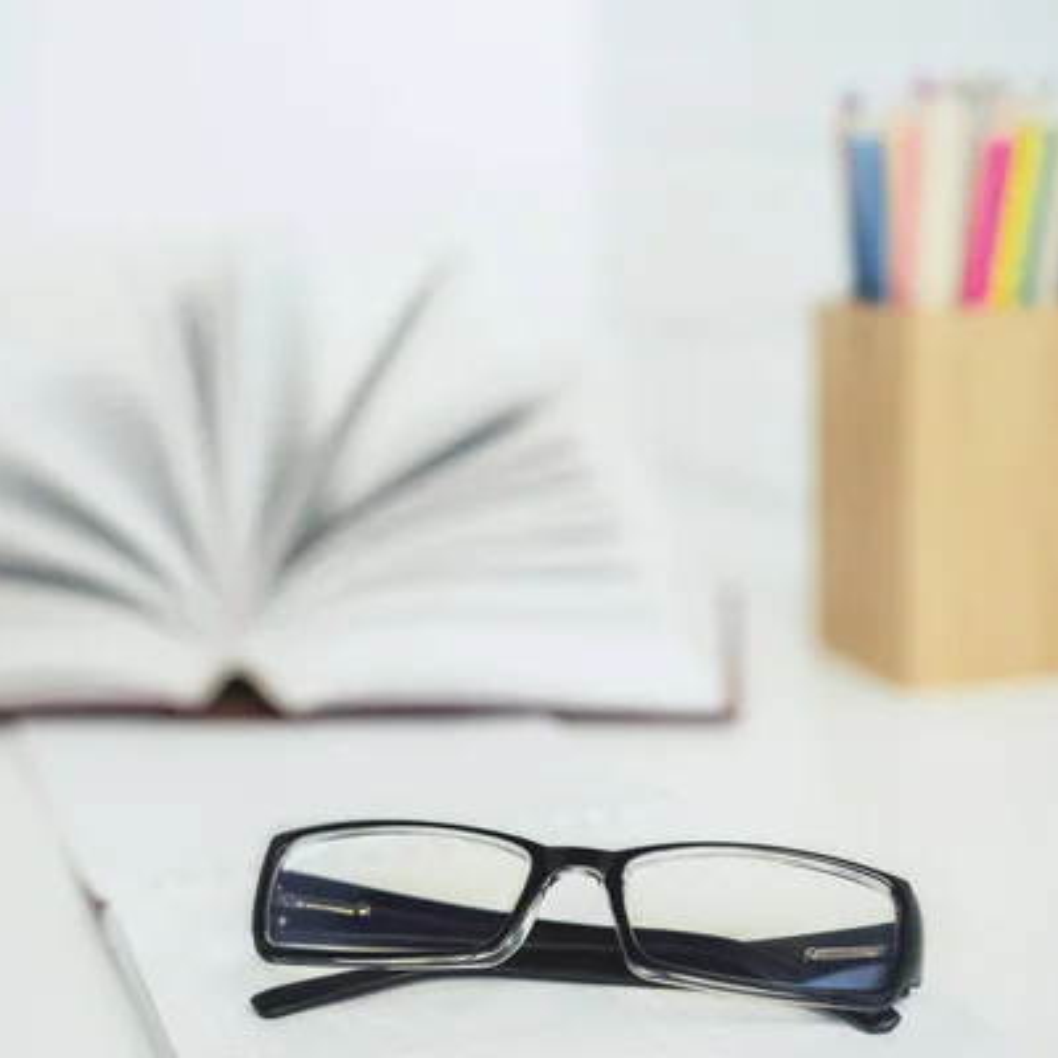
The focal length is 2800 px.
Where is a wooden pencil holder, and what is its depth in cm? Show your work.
Position in the image: (961, 490)
Edges: (961, 310), (964, 681)
Size in pixels = sqrt((964 - 961)^2 + (681 - 310)^2) = 371 px
Physical size ≈ 10.5 cm
Distance from the camera = focal length * physical size / size in pixels = 2800 * 10.5 / 371 = 79.2 cm
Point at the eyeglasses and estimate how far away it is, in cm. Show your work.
Position in the image: (649, 900)
Edges: (257, 900), (919, 937)
Size in pixels = sqrt((919 - 257)^2 + (937 - 900)^2) = 663 px
Physical size ≈ 13.8 cm
Distance from the camera = focal length * physical size / size in pixels = 2800 * 13.8 / 663 = 58.3 cm
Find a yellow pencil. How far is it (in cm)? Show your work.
Position in the image: (1019, 212)
Edges: (1003, 305), (1035, 117)
Size in pixels = sqrt((1035 - 1003)^2 + (305 - 117)^2) = 191 px
Physical size ≈ 5.3 cm
Distance from the camera = focal length * physical size / size in pixels = 2800 * 5.3 / 191 = 77.7 cm
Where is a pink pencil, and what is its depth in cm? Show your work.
Position in the image: (987, 218)
Edges: (974, 302), (1001, 133)
Size in pixels = sqrt((1001 - 974)^2 + (302 - 133)^2) = 171 px
Physical size ≈ 4.8 cm
Distance from the camera = focal length * physical size / size in pixels = 2800 * 4.8 / 171 = 78.6 cm
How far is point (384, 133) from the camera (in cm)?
102.9
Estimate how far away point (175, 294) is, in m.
0.827
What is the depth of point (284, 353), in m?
0.820
